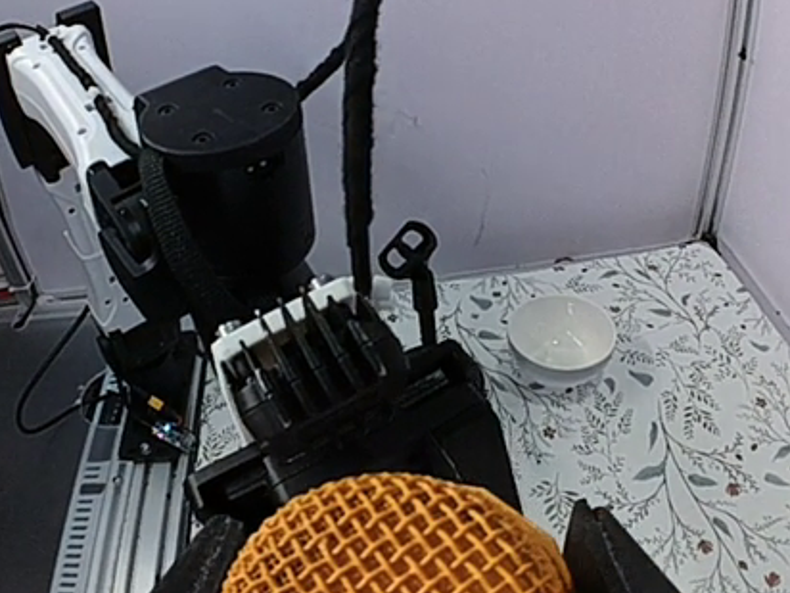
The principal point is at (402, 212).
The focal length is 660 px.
Operator: Write the position of the orange microphone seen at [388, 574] relative to the camera as x, y, z, in cm, using the axes x right, y down, z forward.
Robot: (-0.1, 4.0, 6.5)
